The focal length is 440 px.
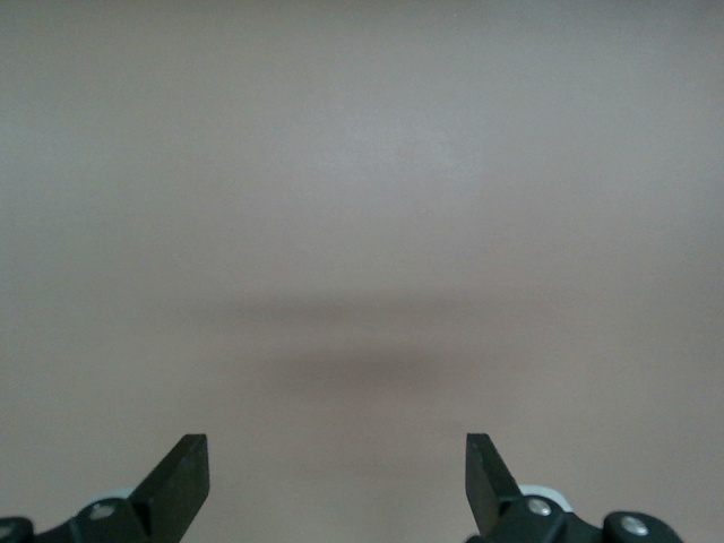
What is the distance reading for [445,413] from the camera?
59.2 centimetres

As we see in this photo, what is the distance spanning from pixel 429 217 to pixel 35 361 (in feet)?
1.85

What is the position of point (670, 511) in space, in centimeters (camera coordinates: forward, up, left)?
(60.7, -32.8, -42.5)

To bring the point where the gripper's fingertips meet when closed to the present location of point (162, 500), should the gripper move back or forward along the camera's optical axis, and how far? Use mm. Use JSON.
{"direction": "back", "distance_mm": 46}

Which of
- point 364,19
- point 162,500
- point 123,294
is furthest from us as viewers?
point 123,294

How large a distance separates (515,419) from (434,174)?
34.3 centimetres

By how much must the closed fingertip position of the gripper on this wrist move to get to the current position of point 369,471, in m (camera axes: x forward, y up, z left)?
(0.441, -0.208, -0.016)

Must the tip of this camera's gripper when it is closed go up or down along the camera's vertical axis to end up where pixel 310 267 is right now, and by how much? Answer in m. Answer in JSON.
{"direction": "up", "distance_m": 0.074}

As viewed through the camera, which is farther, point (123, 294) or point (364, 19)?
point (123, 294)

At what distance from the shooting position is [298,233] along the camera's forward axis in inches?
22.09

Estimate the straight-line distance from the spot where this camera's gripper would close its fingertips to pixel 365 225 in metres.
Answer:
0.41

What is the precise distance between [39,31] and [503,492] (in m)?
0.70

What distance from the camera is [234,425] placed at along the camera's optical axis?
1.968 feet

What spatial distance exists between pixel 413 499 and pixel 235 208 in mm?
464

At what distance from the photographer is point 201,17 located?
0.53 metres

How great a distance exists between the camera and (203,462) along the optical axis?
0.15m

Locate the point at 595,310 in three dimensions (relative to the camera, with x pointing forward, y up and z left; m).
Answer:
(0.569, -0.044, -0.300)

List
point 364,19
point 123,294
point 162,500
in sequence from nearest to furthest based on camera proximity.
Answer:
point 162,500
point 364,19
point 123,294

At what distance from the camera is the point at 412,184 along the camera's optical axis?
55.0 centimetres

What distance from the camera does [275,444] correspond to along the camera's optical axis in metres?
0.60

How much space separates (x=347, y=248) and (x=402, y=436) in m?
0.27

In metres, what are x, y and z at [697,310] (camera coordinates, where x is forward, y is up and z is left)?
(0.567, -0.044, -0.433)

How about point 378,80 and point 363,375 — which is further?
point 363,375

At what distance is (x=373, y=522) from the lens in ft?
2.02

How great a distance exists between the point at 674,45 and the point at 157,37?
624 millimetres

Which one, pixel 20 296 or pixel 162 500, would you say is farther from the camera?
pixel 20 296

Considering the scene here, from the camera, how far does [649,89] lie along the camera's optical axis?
52.9cm
